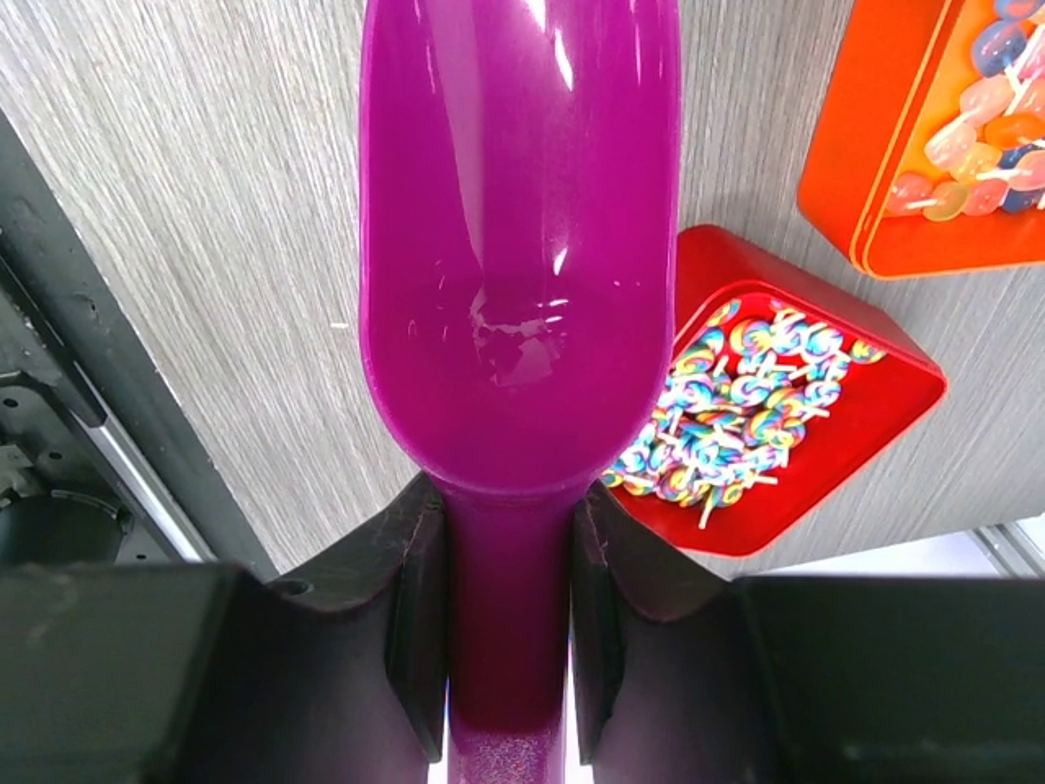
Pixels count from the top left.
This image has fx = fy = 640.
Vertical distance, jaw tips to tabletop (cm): 18.1
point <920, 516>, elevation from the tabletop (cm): 0.0
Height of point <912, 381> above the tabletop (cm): 3.9
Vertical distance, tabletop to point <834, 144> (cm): 1.8
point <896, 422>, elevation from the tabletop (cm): 5.1
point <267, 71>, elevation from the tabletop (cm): 0.0
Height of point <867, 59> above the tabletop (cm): 2.0
